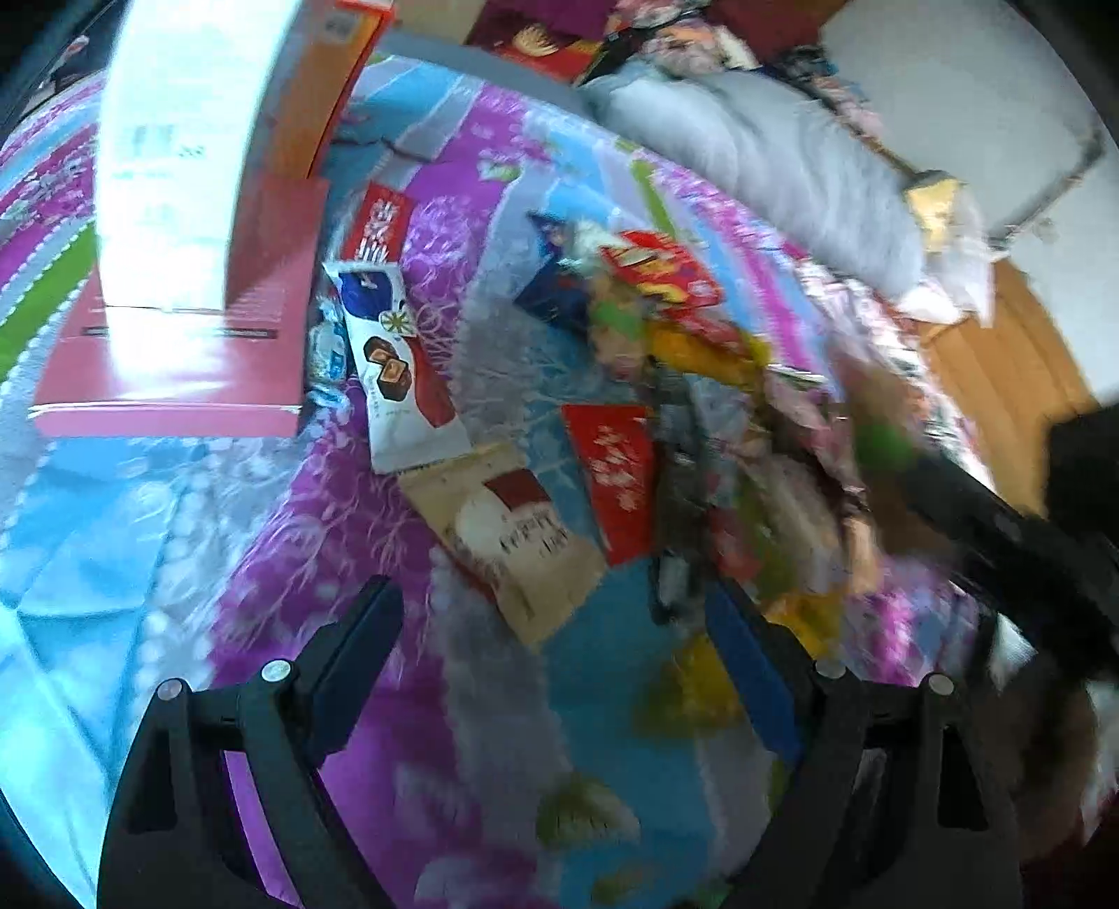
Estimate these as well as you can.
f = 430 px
Q1. Give the depth of the red foil packet @ (x=616, y=476) relative to the camera. Tell me briefly.
A1. It's 8.0 inches away.

Q2. longest dimension the red foil packet @ (x=616, y=476)
Tell me briefly.
A2. close to 3.1 inches

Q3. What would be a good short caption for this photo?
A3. A gripper reaches over wrapped snacks scattered across a colourful striped bedspread.

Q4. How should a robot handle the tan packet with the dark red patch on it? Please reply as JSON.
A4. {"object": "tan packet with dark red patch", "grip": "gentle pinch", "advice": "Close the jaws slowly and avoid squeezing hard, so the wrapper doesn't tear and the contents aren't crushed."}

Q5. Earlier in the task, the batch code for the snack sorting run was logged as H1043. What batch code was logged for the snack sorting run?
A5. The batch code logged was H1043.

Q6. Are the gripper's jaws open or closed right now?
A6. The gripper is open, with a wide gap between its two jaws.

